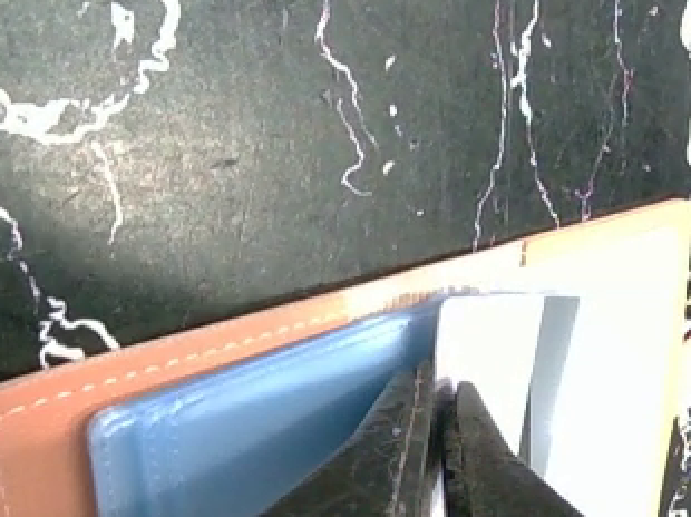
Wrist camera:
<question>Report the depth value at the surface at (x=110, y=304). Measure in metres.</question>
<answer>That's 0.121 metres.</answer>
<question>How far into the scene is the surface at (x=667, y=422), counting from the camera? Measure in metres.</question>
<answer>Close to 0.215 metres.</answer>
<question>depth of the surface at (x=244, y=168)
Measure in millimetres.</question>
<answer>128 millimetres from the camera.</answer>
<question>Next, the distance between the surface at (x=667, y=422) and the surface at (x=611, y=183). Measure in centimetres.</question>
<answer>roughly 7.1 centimetres</answer>
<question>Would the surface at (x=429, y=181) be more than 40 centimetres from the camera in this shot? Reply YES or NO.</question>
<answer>NO</answer>
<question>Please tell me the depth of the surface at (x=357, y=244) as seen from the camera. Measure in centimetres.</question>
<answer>I'd estimate 14.4 centimetres.</answer>
